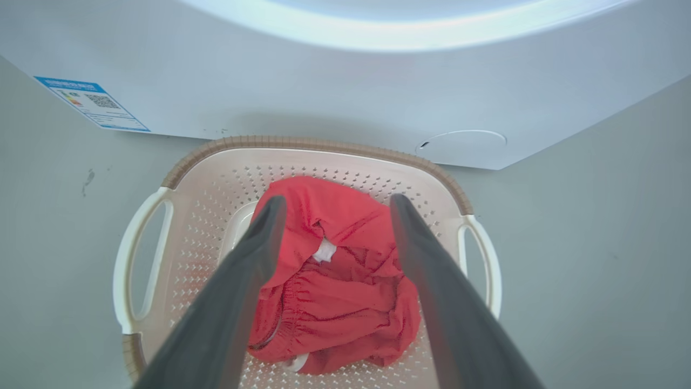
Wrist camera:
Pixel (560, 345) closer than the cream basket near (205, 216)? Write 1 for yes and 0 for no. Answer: 0
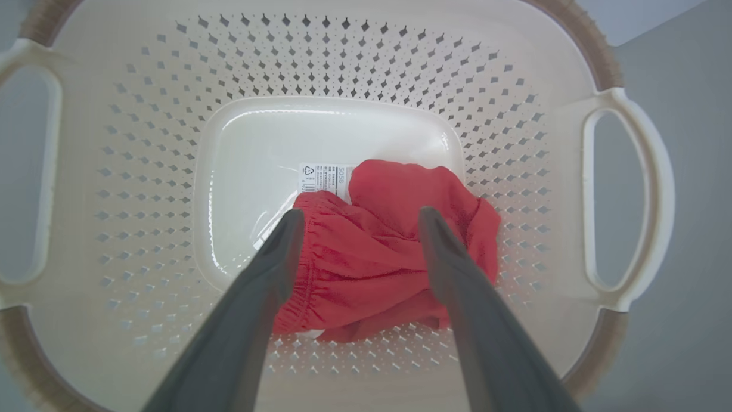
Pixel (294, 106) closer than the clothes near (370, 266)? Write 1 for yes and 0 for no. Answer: 0
